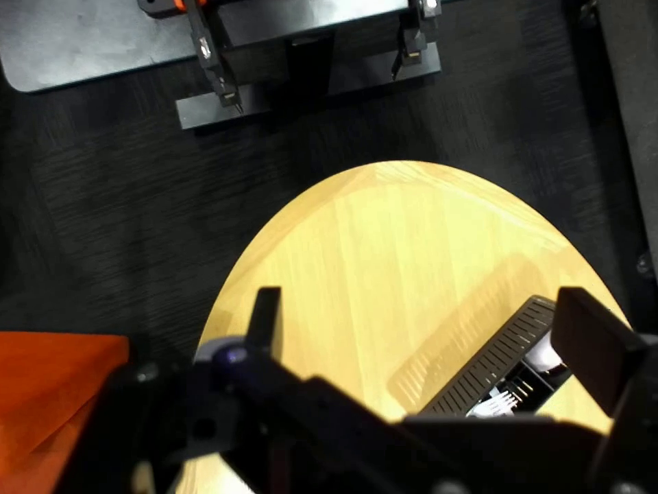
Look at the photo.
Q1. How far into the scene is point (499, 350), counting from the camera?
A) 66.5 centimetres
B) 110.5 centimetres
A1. A

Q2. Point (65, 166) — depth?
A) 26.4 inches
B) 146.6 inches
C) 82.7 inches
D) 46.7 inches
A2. D

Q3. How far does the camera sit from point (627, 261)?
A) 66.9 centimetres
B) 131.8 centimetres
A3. B

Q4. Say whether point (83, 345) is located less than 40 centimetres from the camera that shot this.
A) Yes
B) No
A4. B

